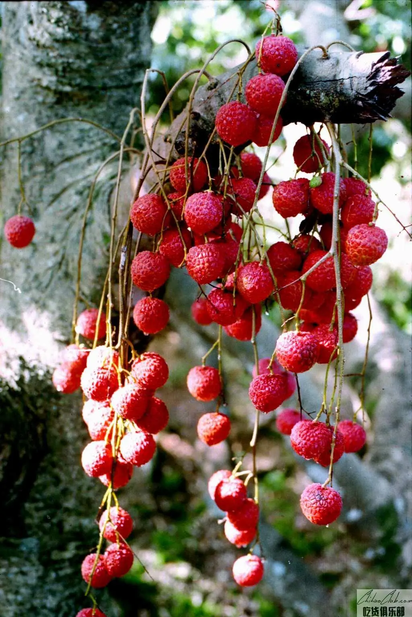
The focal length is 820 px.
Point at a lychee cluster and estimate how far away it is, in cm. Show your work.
Location: (229, 301)
Edges: (100, 613), (295, 47)
Apparent span = √((295 − 100)² + (613 − 47)²) = 599 px
True span ≈ 44.2 cm
Depth = focal length × true span / apparent span = 820 × 44.2 / 599 = 60.5 cm
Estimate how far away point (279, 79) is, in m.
0.559
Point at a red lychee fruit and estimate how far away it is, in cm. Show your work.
Location: (235, 123)
Edges: (231, 101), (239, 145)
Apparent span = √((239 − 231)² + (145 − 101)²) = 45 px
True span ≈ 3.1 cm
Depth = focal length × true span / apparent span = 820 × 3.1 / 45 = 56.5 cm
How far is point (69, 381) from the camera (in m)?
0.677
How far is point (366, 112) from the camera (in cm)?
56.6
